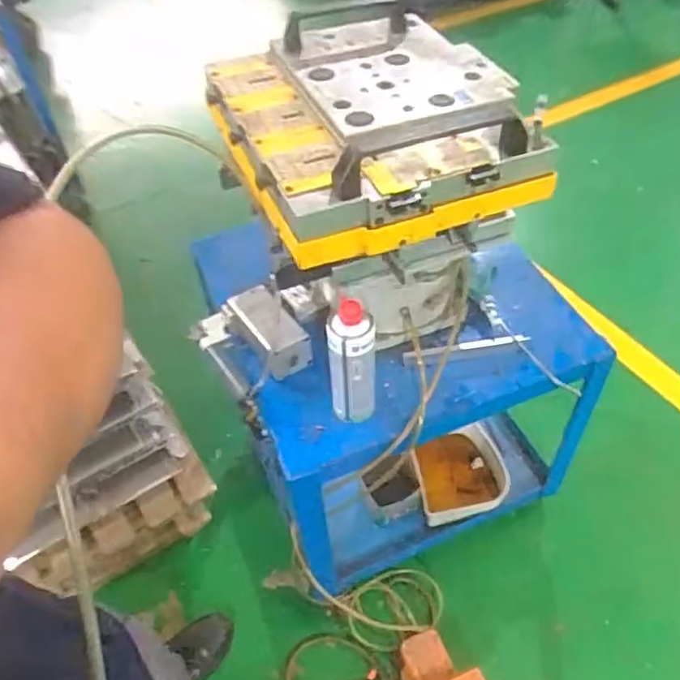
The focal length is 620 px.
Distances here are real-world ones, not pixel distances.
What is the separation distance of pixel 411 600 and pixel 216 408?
0.724 metres

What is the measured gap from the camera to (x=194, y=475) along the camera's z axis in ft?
4.676

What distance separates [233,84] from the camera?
0.935 metres

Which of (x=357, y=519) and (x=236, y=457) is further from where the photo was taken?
(x=236, y=457)

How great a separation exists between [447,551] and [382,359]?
31.51 inches

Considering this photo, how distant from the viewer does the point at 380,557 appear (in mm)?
1308

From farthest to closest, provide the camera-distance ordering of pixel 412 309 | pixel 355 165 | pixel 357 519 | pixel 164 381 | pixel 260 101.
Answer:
pixel 164 381
pixel 357 519
pixel 412 309
pixel 260 101
pixel 355 165

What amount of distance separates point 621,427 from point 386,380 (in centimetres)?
102.5

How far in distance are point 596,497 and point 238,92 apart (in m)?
1.376

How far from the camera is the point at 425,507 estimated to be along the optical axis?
1.331m

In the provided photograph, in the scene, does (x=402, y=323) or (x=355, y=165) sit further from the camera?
(x=402, y=323)

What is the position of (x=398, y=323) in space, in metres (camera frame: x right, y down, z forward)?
(0.099, -0.028, 1.044)

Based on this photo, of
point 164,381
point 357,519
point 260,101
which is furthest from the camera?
point 164,381

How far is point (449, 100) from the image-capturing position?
81.6cm

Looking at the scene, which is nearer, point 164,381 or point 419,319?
point 419,319

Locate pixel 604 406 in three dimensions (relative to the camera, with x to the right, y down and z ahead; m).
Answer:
(0.775, 0.192, 1.743)

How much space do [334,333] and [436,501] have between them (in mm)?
754

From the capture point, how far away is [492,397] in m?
0.982

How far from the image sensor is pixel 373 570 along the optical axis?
1.291m

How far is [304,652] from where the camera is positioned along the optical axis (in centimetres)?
134.5

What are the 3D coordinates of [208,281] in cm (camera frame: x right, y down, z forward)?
(-27.1, -12.1, 133.5)

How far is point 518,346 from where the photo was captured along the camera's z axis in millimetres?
1024

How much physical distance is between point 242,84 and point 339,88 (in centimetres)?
14.9
